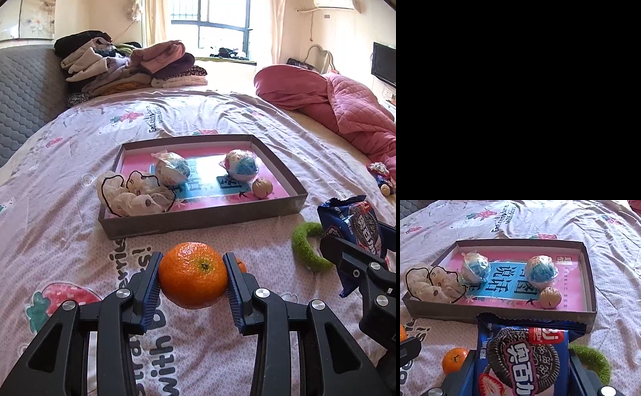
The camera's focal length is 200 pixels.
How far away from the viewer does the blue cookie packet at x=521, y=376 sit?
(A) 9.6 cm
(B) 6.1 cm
A
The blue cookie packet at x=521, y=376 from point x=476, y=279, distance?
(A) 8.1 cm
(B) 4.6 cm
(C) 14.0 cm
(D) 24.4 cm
D
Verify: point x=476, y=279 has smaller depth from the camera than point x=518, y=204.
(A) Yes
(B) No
A
